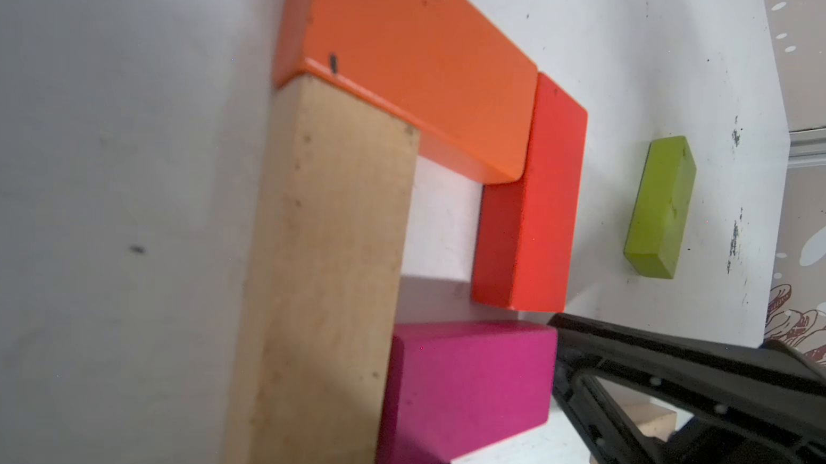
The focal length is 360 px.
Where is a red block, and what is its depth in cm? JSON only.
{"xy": [530, 201], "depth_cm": 9.6}
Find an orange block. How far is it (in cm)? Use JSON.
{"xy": [415, 58], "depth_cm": 6.9}
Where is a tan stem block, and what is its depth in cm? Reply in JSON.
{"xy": [315, 312], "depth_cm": 6.1}
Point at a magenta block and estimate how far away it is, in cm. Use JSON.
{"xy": [469, 394], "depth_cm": 8.7}
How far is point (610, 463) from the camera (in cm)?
11.3
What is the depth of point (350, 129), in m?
0.062
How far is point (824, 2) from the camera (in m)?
0.370
